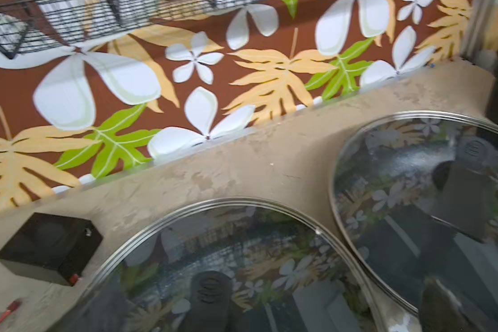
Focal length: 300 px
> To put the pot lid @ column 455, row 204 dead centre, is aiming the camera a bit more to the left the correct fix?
no
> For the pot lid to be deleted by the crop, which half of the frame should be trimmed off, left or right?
right
